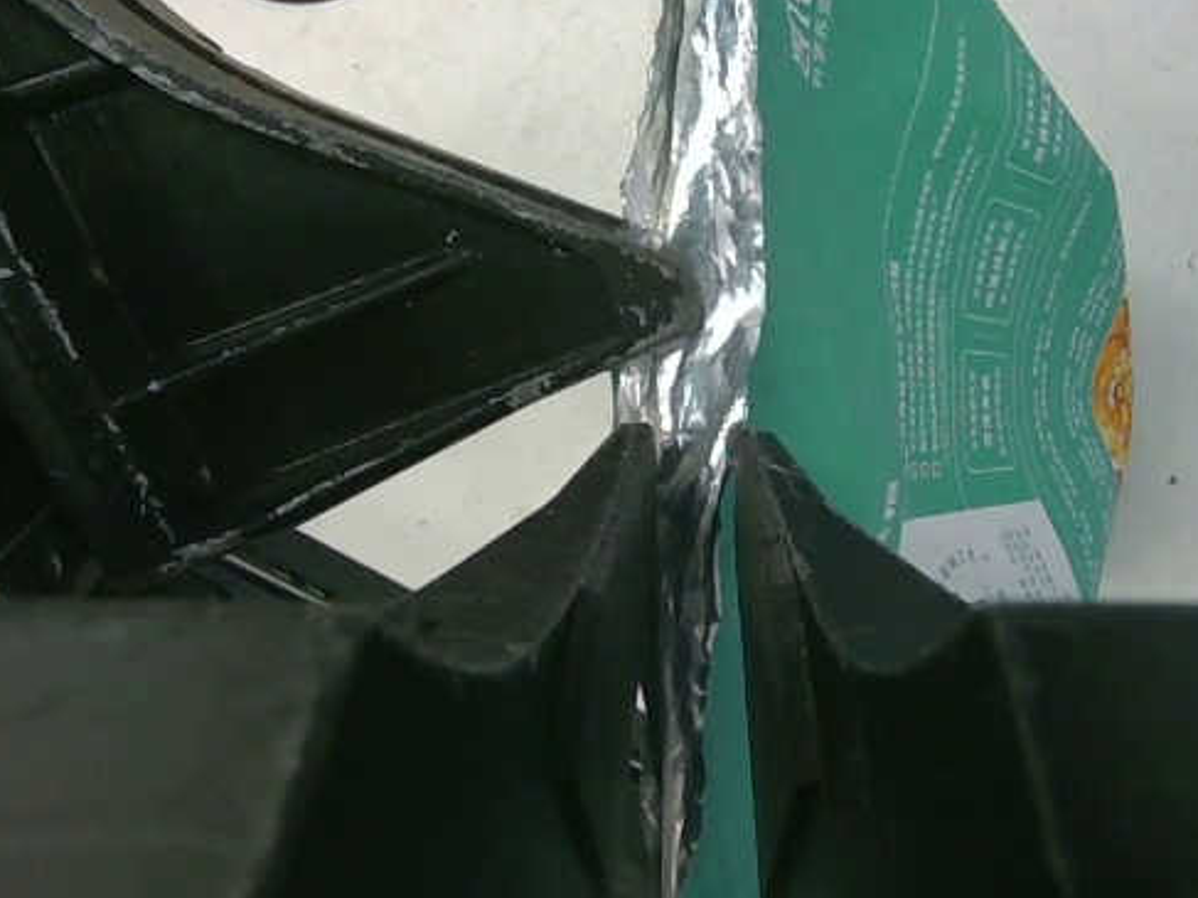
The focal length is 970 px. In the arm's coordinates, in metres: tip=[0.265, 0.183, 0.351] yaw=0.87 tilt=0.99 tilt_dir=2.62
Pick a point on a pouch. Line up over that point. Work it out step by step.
Pouch: at (940, 205)
Where the gripper would land: (694, 445)
Offset right in the picture ≈ 0.036 m
Offset up in the picture ≈ 0.051 m
Picture right, in the arm's axes = (cos(yaw), sin(yaw)) = (cos(0.87), sin(0.87)) = (0.645, 0.764)
Picture up, in the arm's axes = (-sin(yaw), cos(yaw)) = (-0.764, 0.645)
Move = offset right × picture right + offset up × picture up = 0.036 × (0.645, 0.764) + 0.051 × (-0.764, 0.645) = (-0.016, 0.060) m
Target = tip + move = (0.265, 0.183) + (-0.016, 0.060) = (0.249, 0.243) m
Length of the move = √((-0.016)² + 0.060²) = 0.062 m
Already lined up (within 0.02 m)? 0.062 ≥ 0.02, so no
